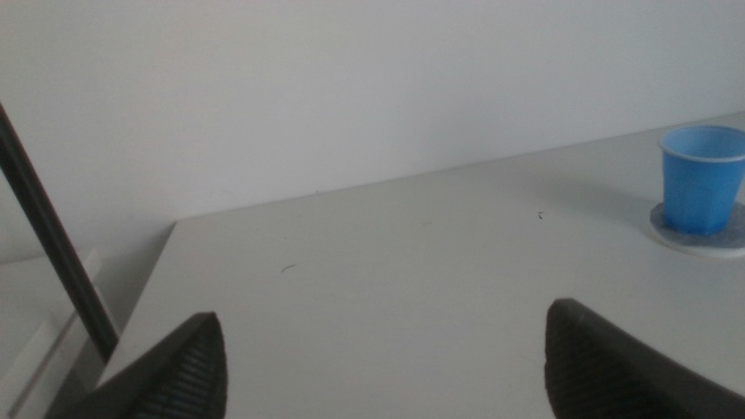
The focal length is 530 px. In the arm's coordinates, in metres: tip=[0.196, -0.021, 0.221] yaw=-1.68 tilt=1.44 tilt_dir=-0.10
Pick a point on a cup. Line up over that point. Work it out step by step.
Cup: pixel (702, 149)
Where the gripper would land: below the picture
Gap right in the picture: about 0.271 m
Gap up in the picture: about 0.335 m
Picture right, in the arm's axes = (cos(yaw), sin(yaw)) = (cos(-1.68), sin(-1.68)) = (-0.109, -0.994)
Picture up, in the arm's axes = (-sin(yaw), cos(yaw)) = (0.994, -0.109)
Move = gap right * picture right + gap up * picture up = 0.271 * (-0.109, -0.994) + 0.335 * (0.994, -0.109) = (0.303, -0.306) m
Target = tip + move = (0.196, -0.021) + (0.303, -0.306) = (0.499, -0.327) m
Distance to move = sqrt(0.303^2 + (-0.306)^2) = 0.431 m
Lined up before moving (within 0.02 m)? 0.431 >= 0.02, so no
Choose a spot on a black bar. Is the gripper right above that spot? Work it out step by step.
Black bar: pixel (19, 170)
Where the gripper would land: below the picture
Gap right in the picture: about -0.281 m
Gap up in the picture: about 0.283 m
Picture right, in the arm's axes = (cos(yaw), sin(yaw)) = (cos(-1.68), sin(-1.68)) = (-0.109, -0.994)
Picture up, in the arm's axes = (-sin(yaw), cos(yaw)) = (0.994, -0.109)
Move = gap right * picture right + gap up * picture up = -0.281 * (-0.109, -0.994) + 0.283 * (0.994, -0.109) = (0.312, 0.248) m
Target = tip + move = (0.196, -0.021) + (0.312, 0.248) = (0.508, 0.227) m
Distance to move = sqrt(0.312^2 + 0.248^2) = 0.399 m
Lined up (within 0.02 m)? 0.399 >= 0.02, so no
